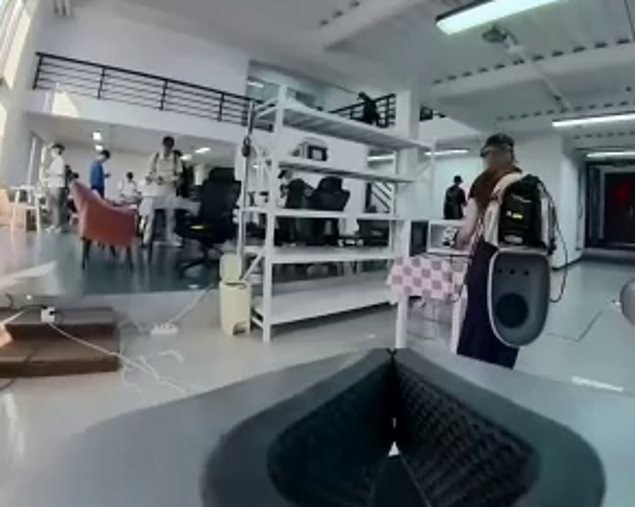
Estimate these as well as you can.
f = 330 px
Depth-wise, of the spot at (462,159) and the spot at (238,323), the nearer is the spot at (238,323).
Depth-wise, of the spot at (359,283) and the spot at (442,336), the nearer is the spot at (442,336).
In the real scene, the spot at (238,323) and the spot at (462,159) are separated by 4.1 meters, point to point.
